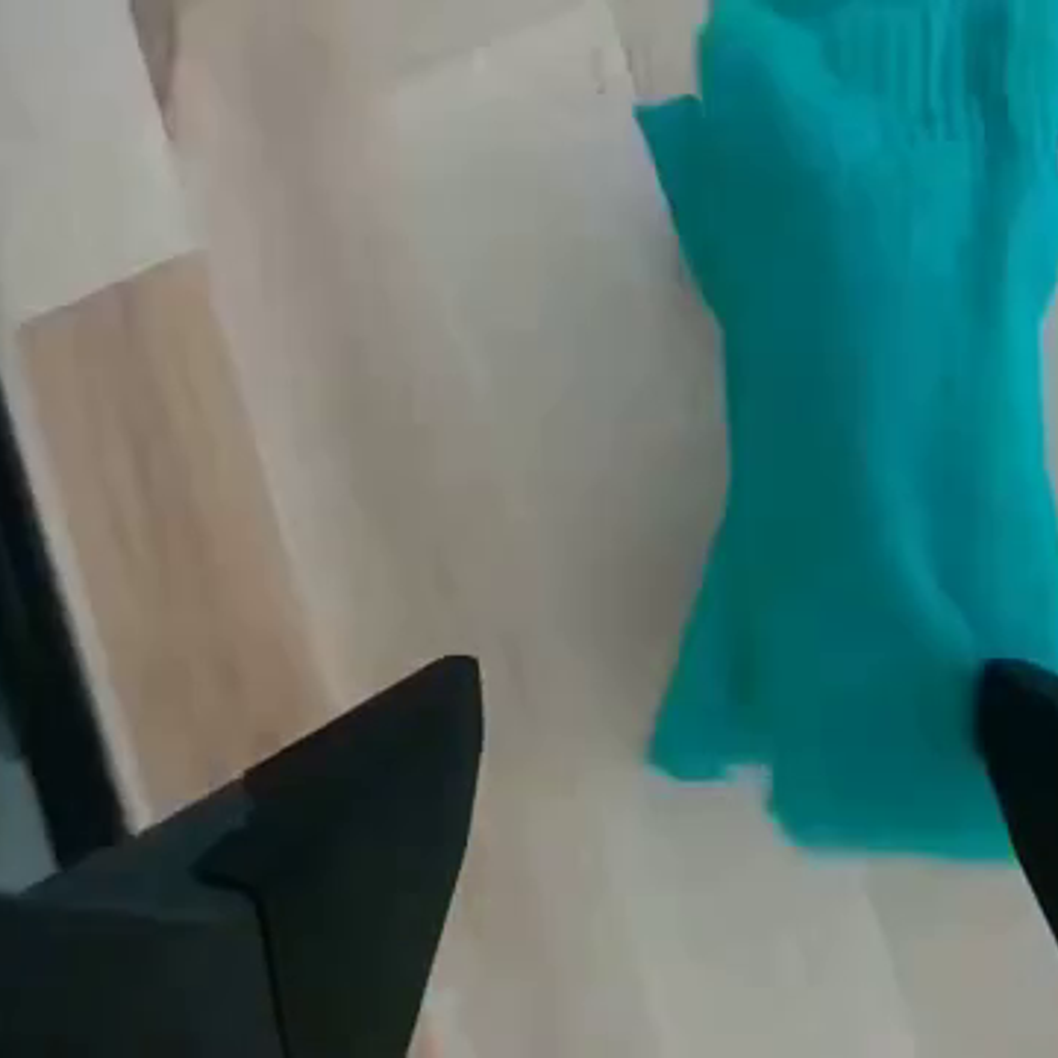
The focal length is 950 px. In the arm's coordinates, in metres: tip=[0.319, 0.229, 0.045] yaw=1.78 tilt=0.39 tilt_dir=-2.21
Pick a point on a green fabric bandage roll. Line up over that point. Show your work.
Green fabric bandage roll: at (862, 145)
Going straight down, the gripper lands at: (747, 686)
Gap right in the image: about 0.012 m
Gap up in the image: about 0.059 m
Image right, in the arm's axes = (cos(yaw), sin(yaw)) = (cos(1.78), sin(1.78)) = (-0.208, 0.978)
Image up, in the arm's axes = (-sin(yaw), cos(yaw)) = (-0.978, -0.208)
Move = gap right * image right + gap up * image up = 0.012 * (-0.208, 0.978) + 0.059 * (-0.978, -0.208) = (-0.060, -0.001) m
New position = tip + move = (0.319, 0.229) + (-0.060, -0.001) = (0.259, 0.228) m
Length of the move = sqrt((-0.060)^2 + (-0.001)^2) = 0.060 m
Lined up before moving (within 0.02 m)? 0.060 >= 0.02, so no
